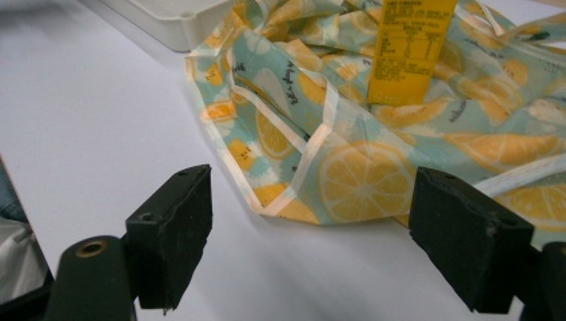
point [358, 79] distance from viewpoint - 25.2 centimetres.
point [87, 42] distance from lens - 33.4 centimetres.
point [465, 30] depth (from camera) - 23.9 centimetres.
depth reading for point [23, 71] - 30.1 centimetres.
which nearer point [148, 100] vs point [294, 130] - Point [294, 130].
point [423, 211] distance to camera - 9.0 centimetres.
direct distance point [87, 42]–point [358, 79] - 31.1 centimetres.
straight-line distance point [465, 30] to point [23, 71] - 42.7 centimetres.
